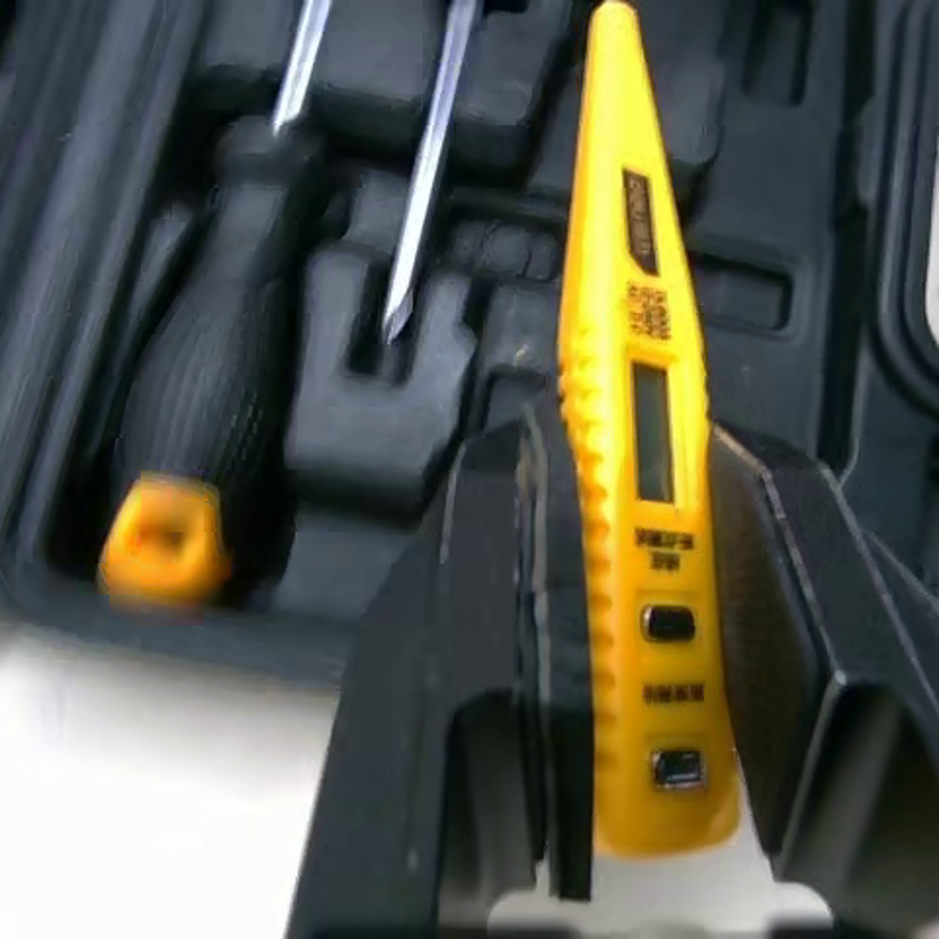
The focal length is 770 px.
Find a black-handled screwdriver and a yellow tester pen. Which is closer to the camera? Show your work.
Black-handled screwdriver: pixel (198, 448), depth ≈ 12.6 cm
Yellow tester pen: pixel (632, 347), depth ≈ 8.9 cm
Depths: 8.9 < 12.6
Closer to the camera: yellow tester pen
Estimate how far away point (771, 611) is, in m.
0.065
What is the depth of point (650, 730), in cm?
7.3
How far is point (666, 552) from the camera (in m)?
0.079
